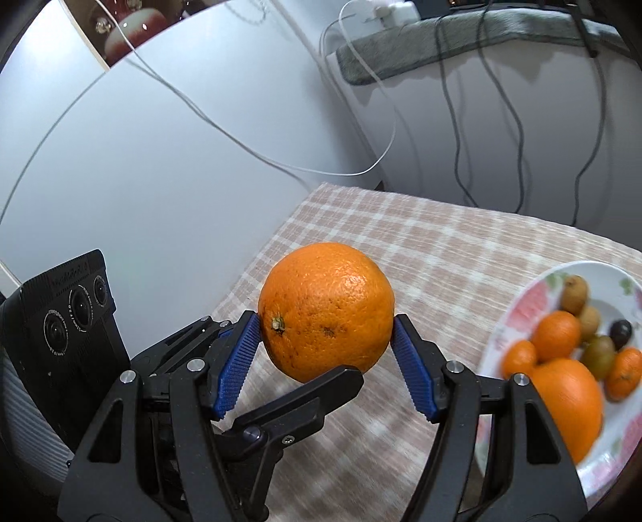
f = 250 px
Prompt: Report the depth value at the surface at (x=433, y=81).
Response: 0.284 m

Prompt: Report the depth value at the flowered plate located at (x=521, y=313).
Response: 0.123 m

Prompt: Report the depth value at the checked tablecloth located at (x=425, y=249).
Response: 0.233 m

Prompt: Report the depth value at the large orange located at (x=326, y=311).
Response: 0.093 m

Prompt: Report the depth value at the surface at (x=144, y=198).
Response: 0.268 m

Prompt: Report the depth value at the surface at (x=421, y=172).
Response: 0.471 m

